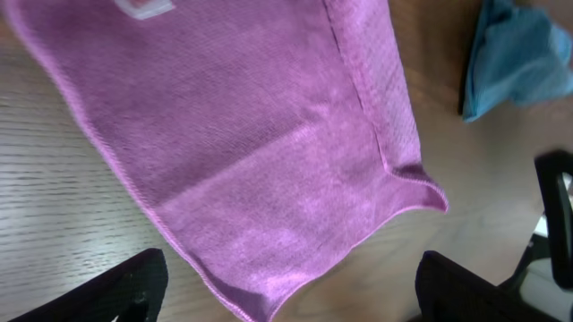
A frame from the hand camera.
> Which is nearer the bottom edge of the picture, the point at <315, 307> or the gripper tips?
The point at <315, 307>
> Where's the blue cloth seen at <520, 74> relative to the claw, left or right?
Right
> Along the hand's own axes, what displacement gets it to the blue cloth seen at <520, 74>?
0.237 meters to the right, 0.023 meters up, 0.234 meters forward
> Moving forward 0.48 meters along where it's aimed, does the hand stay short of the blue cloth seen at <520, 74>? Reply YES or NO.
NO
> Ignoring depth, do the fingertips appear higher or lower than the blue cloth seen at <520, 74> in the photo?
Lower
